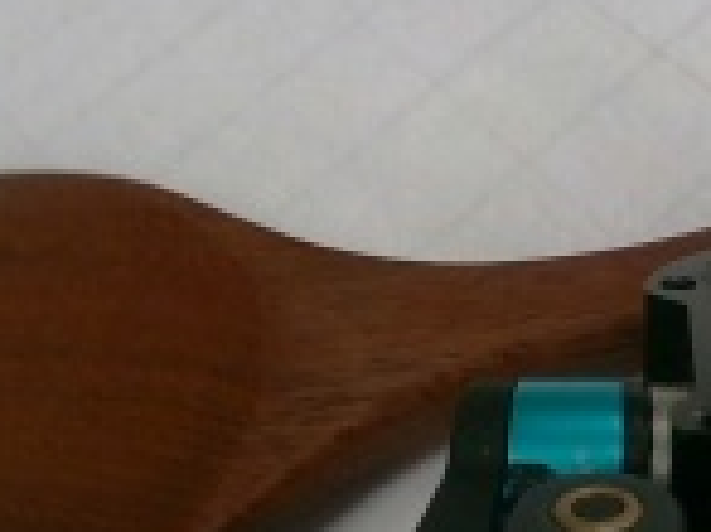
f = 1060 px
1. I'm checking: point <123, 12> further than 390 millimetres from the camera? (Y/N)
N.
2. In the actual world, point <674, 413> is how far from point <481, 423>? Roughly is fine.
14 millimetres.
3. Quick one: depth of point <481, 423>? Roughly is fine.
76 millimetres.
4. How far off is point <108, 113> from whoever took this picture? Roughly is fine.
166 millimetres.
